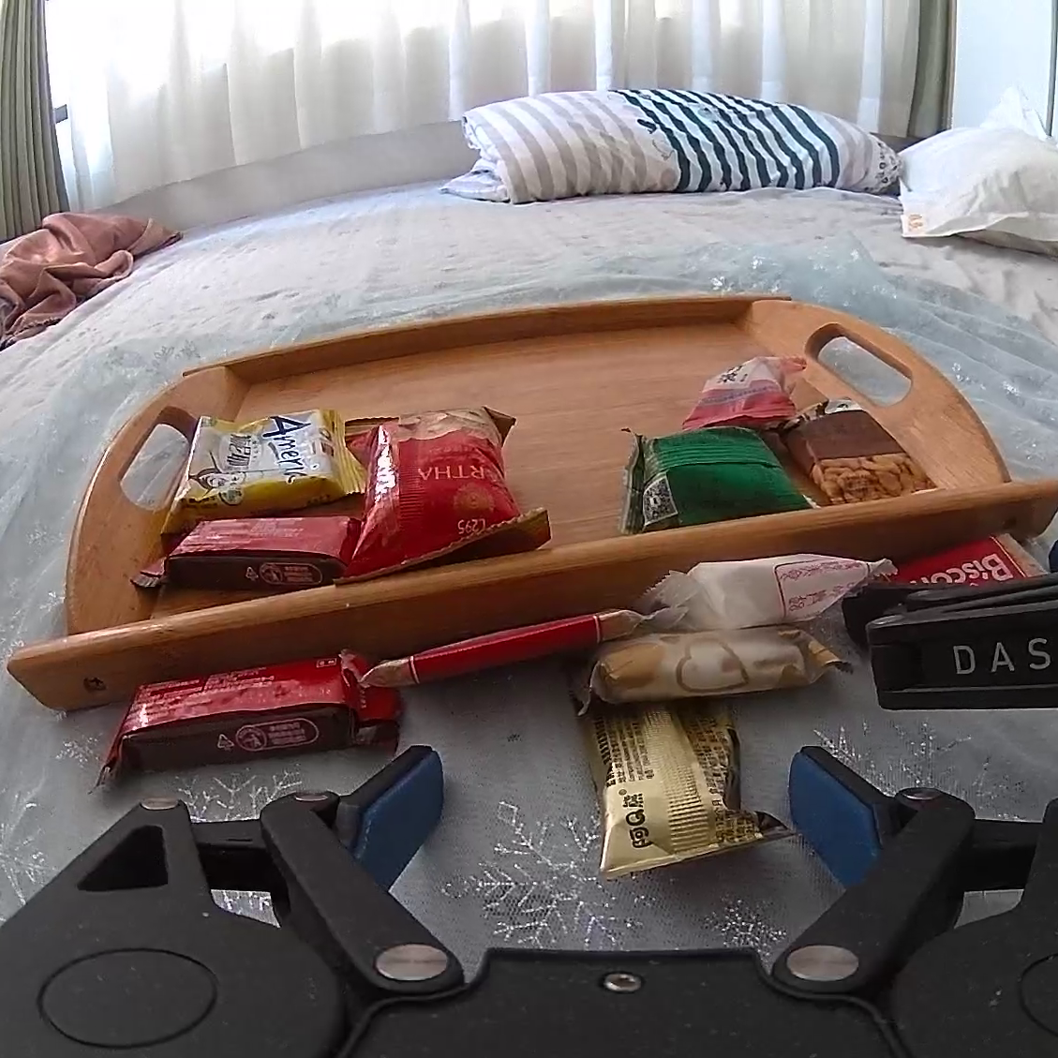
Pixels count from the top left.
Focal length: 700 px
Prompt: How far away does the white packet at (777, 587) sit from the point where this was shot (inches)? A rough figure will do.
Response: It's roughly 7 inches from the lens.

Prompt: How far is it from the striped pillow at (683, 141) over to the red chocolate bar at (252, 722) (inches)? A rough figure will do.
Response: That's roughly 50 inches.

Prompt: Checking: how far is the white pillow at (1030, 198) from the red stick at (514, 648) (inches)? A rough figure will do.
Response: approx 42 inches

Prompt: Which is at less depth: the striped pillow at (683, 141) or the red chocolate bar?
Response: Pretty sure it's the red chocolate bar.

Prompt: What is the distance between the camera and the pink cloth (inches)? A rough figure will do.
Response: It's about 30 inches away.

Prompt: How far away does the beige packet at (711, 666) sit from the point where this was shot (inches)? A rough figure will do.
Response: Estimated at 7 inches.

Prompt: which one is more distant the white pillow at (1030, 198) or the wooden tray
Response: Probably the white pillow.

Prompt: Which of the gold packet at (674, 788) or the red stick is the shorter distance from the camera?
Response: That's the gold packet.

